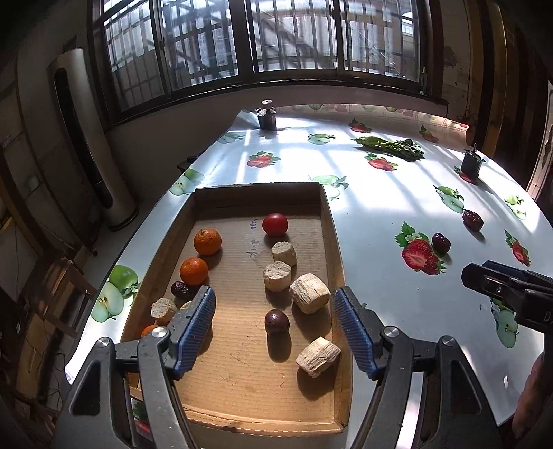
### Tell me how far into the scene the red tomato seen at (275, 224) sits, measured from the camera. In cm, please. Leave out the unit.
26.2

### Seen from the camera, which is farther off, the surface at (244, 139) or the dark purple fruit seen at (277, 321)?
surface at (244, 139)

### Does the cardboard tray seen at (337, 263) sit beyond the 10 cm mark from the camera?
Yes.

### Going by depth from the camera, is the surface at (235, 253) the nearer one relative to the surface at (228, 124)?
Yes.

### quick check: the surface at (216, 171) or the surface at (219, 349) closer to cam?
surface at (219, 349)

